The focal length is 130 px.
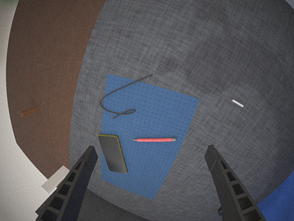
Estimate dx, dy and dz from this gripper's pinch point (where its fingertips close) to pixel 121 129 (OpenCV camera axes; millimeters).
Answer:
(-73, 13, 234)

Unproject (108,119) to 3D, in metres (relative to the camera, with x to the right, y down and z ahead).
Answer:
(-0.105, 0.024, 0.344)

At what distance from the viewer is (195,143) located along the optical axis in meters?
0.302

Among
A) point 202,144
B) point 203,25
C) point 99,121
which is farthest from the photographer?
point 99,121

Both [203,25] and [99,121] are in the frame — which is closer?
[203,25]

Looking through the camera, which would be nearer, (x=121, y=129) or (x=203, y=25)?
(x=203, y=25)

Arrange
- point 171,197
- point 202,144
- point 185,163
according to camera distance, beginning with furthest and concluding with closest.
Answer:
point 171,197, point 185,163, point 202,144

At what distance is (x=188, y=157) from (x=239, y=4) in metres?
0.404

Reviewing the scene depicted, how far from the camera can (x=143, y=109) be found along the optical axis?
307mm

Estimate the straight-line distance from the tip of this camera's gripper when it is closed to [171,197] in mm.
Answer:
413

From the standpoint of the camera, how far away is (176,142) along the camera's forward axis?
315mm

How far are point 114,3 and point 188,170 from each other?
493 mm

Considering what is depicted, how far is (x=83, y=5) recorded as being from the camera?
1083mm

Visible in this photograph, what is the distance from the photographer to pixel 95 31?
0.271 metres

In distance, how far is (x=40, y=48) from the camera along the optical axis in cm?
145.0

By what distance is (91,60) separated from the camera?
11.85 inches

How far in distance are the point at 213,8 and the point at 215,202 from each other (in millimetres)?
603

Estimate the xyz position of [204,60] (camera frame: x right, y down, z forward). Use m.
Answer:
(0.120, -0.105, 0.237)

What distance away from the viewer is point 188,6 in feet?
0.670

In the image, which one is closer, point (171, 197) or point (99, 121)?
point (99, 121)

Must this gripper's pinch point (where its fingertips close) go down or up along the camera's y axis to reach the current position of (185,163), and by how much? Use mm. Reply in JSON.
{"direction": "down", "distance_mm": 108}

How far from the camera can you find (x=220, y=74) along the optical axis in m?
0.237

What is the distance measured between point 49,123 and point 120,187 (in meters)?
2.255

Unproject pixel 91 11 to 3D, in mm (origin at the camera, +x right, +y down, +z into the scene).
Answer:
(-642, -1139, 1098)

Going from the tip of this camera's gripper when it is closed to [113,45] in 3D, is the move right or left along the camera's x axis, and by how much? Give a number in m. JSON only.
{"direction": "left", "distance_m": 0.082}

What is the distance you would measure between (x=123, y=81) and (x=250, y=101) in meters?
0.306

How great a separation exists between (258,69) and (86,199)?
32.79 inches
